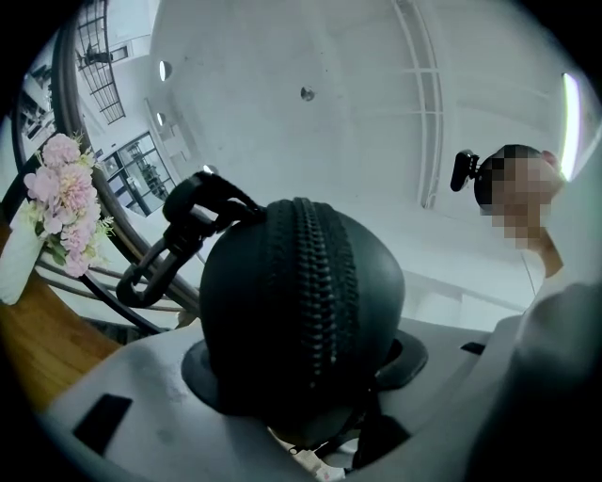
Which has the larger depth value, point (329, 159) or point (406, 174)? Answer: The farther one is point (329, 159).
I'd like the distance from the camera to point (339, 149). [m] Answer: It's about 2.07 m away.
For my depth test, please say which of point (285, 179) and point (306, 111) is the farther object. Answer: I think point (285, 179).
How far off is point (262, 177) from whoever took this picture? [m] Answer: It's roughly 3.45 m from the lens.
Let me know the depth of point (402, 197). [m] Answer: Roughly 1.91 m.
